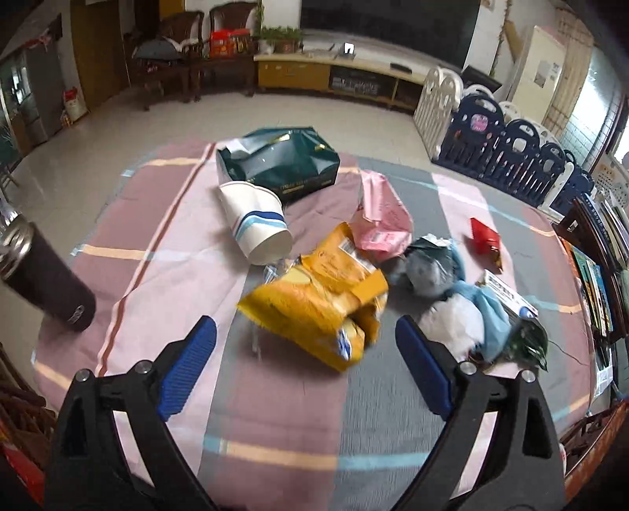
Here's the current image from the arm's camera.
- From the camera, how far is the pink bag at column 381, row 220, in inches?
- It's roughly 8.5 in from the lens.
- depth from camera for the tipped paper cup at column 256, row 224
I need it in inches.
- I'd say 9.2 in.
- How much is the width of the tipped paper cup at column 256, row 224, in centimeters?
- Just about 5.9 cm.
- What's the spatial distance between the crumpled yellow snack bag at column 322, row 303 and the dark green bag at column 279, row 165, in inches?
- About 7.7 in.
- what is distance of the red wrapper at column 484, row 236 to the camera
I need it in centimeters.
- The depth is 28.9 cm.
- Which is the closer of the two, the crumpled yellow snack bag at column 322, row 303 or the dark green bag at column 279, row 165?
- Should be the crumpled yellow snack bag.
